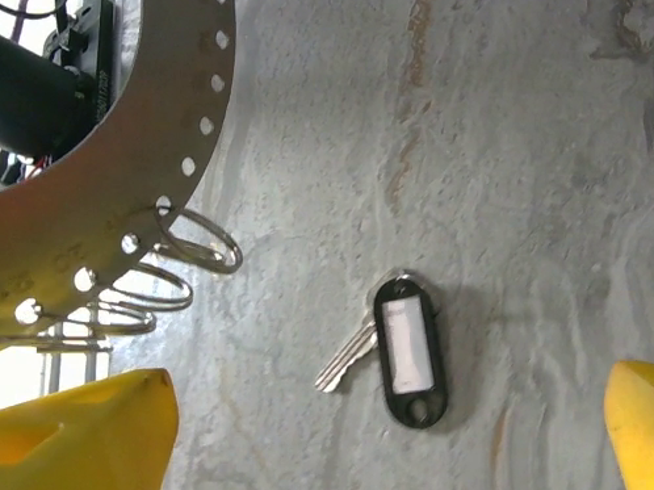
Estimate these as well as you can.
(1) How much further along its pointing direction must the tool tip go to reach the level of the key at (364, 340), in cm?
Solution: Approx. 7.4 centimeters
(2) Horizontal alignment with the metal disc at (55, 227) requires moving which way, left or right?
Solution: Left
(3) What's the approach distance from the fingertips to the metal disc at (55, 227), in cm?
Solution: Approx. 4.9 centimeters
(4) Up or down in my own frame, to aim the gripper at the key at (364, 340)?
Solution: Down
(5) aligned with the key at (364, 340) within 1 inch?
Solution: Nope
